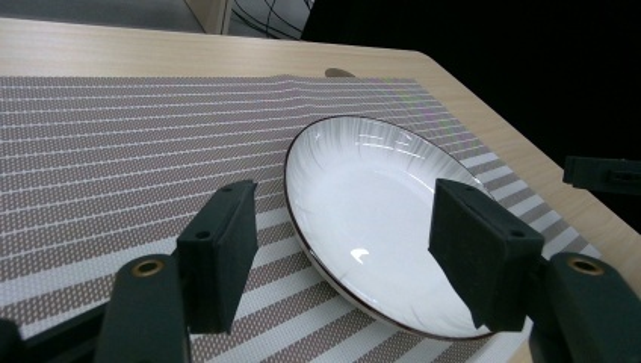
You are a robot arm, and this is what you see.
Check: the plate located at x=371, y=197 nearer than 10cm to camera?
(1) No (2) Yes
1
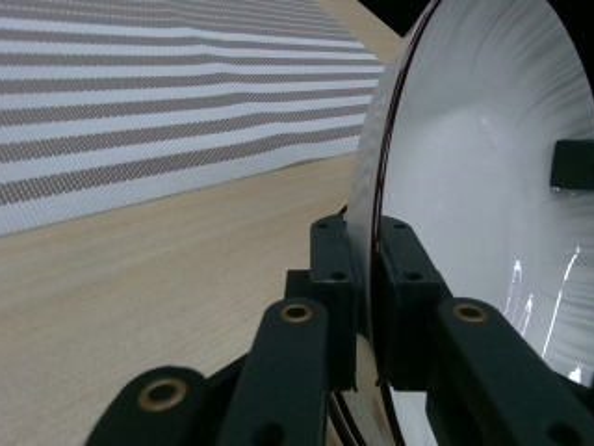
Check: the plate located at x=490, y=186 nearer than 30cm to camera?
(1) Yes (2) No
1
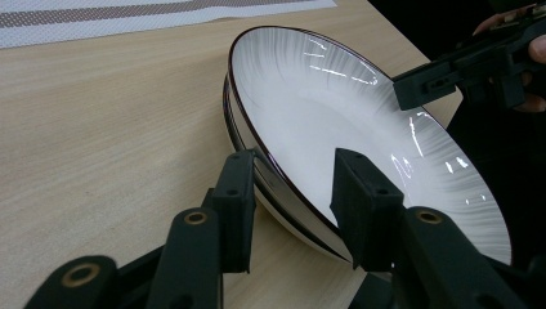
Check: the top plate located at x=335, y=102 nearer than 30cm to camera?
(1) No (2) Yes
2
